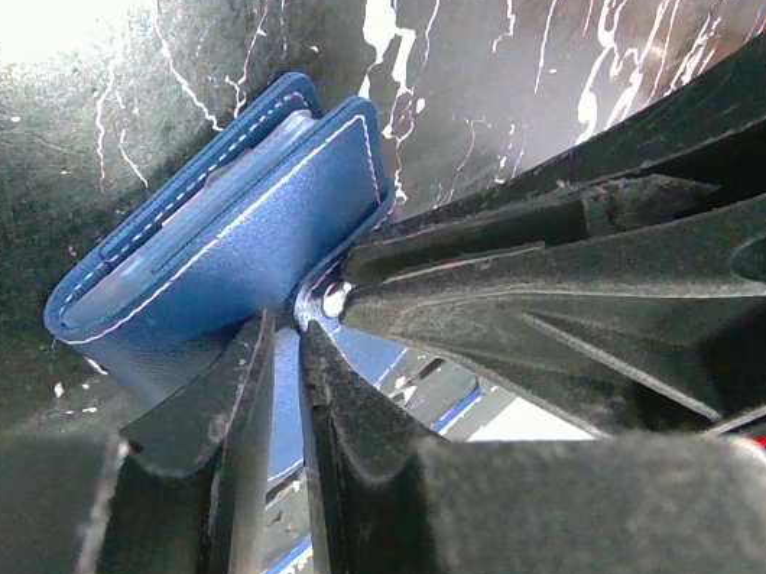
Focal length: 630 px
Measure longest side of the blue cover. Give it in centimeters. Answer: about 7.6 centimeters
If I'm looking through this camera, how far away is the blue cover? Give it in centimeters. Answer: about 13.3 centimeters
